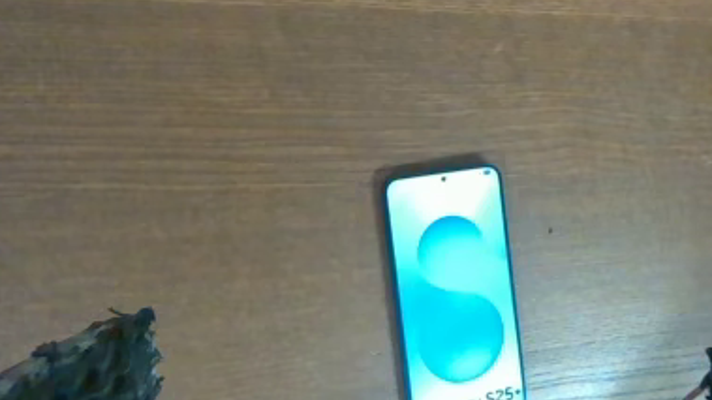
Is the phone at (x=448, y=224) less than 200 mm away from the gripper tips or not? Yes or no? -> No.
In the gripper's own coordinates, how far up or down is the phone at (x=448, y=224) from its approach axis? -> Down: 136 mm.
